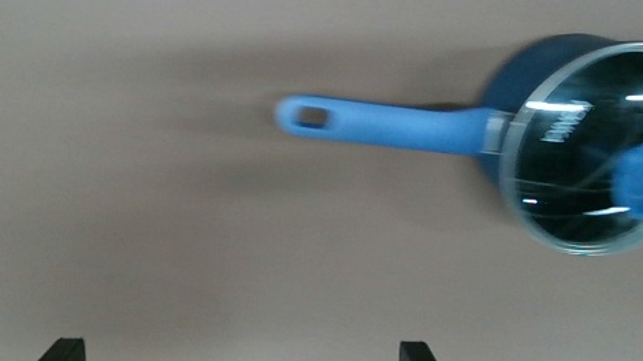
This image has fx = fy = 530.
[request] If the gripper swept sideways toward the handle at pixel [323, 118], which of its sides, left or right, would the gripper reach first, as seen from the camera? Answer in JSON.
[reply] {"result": "left"}
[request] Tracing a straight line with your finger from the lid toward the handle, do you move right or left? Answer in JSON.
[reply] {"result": "left"}
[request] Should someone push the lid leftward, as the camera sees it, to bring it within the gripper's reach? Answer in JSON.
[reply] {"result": "yes"}
